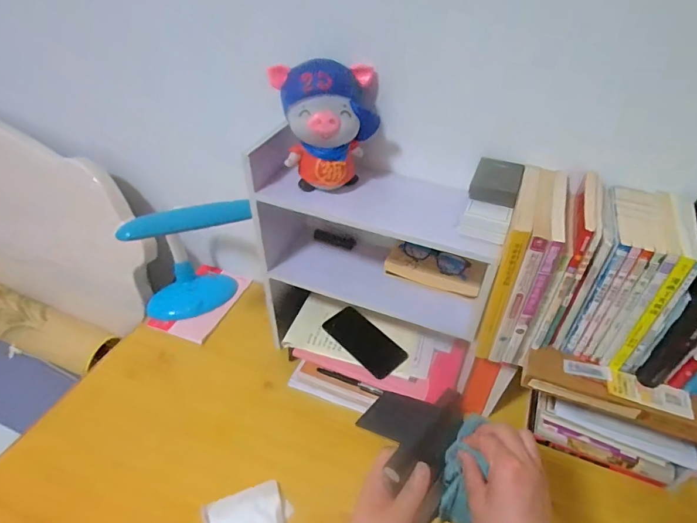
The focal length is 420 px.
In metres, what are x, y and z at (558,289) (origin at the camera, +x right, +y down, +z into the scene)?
(0.269, 0.036, 0.523)

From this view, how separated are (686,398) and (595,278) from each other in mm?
218

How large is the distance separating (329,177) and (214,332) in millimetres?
473

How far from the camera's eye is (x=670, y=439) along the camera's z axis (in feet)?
2.024

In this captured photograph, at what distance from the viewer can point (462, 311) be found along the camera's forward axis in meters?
0.688

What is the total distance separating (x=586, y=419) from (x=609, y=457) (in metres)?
0.086

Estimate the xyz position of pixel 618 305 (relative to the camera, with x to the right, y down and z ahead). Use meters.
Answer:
(0.343, 0.055, 0.512)

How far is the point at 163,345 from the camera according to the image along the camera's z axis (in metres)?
0.876

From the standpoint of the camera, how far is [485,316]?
594 millimetres

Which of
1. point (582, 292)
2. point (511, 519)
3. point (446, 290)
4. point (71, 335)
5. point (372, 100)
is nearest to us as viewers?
point (511, 519)

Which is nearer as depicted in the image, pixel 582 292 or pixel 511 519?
pixel 511 519

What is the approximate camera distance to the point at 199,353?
2.862ft

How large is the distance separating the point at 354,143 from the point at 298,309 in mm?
356

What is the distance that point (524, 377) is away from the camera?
59.2 cm

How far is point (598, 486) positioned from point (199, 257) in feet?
3.004

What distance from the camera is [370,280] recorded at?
0.746 m

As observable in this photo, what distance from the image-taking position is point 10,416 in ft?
4.080

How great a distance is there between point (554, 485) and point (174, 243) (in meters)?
0.869

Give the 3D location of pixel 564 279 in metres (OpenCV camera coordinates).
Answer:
(0.271, 0.023, 0.512)

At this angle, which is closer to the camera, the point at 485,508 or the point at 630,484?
the point at 485,508

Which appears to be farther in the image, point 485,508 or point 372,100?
point 372,100

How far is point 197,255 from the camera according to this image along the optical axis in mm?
1003

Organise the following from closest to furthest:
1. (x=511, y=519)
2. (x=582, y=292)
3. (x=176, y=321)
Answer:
(x=511, y=519) < (x=582, y=292) < (x=176, y=321)
